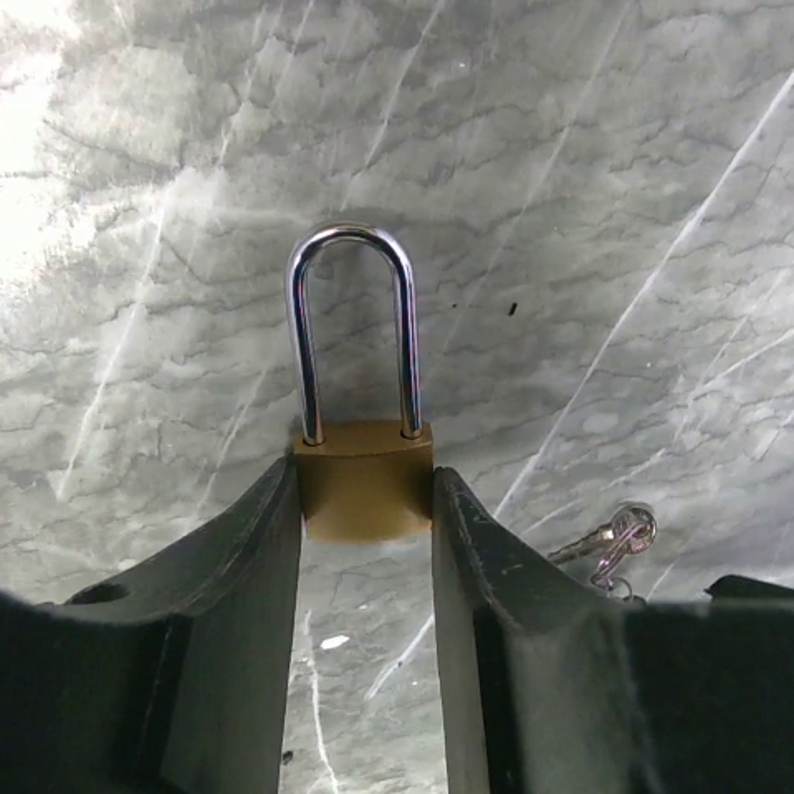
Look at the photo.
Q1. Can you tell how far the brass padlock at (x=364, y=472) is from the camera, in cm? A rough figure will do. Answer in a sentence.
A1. Measured from the camera, the brass padlock at (x=364, y=472) is 14 centimetres away.

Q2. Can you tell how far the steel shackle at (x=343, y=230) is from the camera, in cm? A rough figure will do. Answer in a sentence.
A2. Measured from the camera, the steel shackle at (x=343, y=230) is 12 centimetres away.

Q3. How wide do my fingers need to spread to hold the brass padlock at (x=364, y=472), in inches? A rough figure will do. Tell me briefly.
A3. In reality, the brass padlock at (x=364, y=472) is 1 inch wide.

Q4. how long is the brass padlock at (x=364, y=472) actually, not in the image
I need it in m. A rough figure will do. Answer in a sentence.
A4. Tip to tip, the brass padlock at (x=364, y=472) measures about 0.07 metres.

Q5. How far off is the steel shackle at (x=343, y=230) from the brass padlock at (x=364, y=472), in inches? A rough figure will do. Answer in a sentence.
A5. The Euclidean distance from the brass padlock at (x=364, y=472) to the steel shackle at (x=343, y=230) measures 2 inches.

